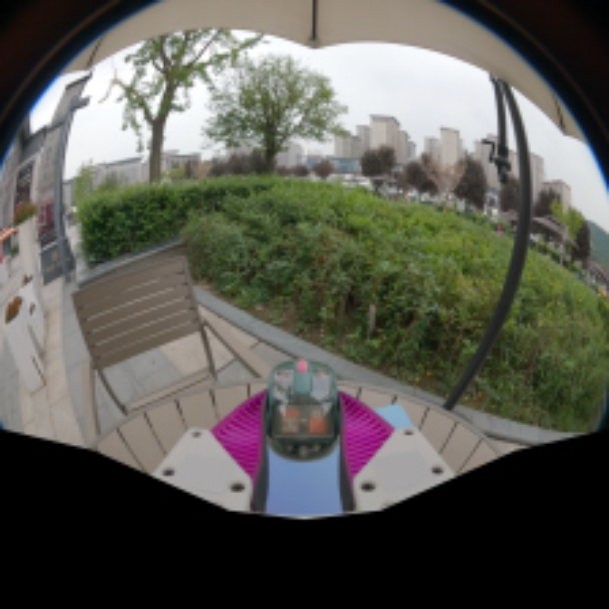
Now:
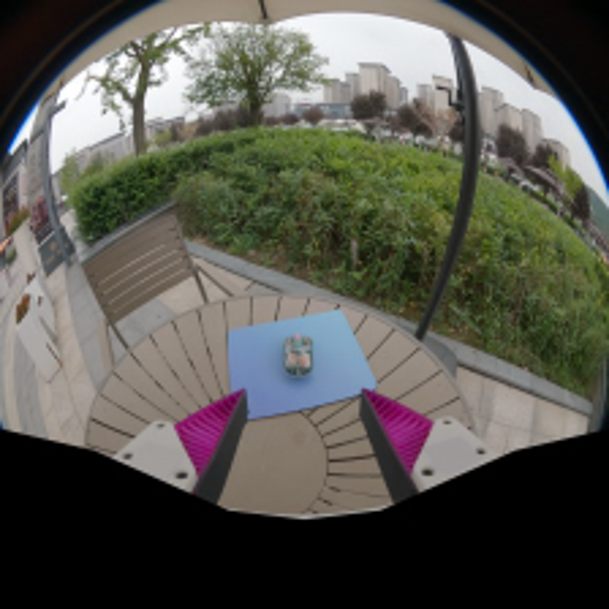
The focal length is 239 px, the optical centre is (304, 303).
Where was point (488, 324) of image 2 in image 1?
[502, 388]
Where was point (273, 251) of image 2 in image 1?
[282, 309]
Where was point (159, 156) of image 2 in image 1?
[172, 188]
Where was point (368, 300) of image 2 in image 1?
[383, 369]
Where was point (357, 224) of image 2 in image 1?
[377, 287]
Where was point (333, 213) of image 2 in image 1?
[350, 273]
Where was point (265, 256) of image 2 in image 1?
[273, 314]
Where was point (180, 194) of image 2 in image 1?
[190, 233]
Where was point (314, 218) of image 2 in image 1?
[331, 278]
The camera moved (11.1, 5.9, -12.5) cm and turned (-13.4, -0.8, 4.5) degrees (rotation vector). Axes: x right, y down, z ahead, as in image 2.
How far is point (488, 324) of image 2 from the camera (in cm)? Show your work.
Match in image 1: (502, 388)
Lens distortion: too large to triangulate
Estimated depth ≈ 126.3 cm
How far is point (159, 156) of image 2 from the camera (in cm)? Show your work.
Match in image 1: (172, 188)
Lens distortion: too large to triangulate
Estimated depth ≈ 229.9 cm
